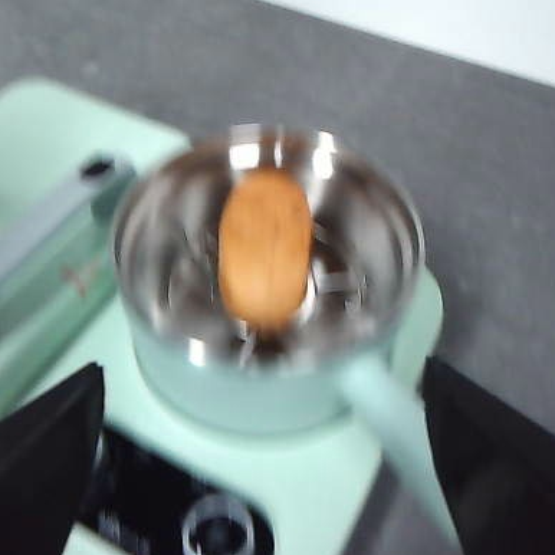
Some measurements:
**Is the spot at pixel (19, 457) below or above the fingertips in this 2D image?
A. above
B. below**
B

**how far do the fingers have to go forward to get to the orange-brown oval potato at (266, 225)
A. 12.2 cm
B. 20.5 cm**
B

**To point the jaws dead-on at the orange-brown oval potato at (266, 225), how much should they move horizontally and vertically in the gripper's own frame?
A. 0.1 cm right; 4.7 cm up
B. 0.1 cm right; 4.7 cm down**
B

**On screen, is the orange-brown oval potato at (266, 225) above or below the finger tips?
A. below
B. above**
B

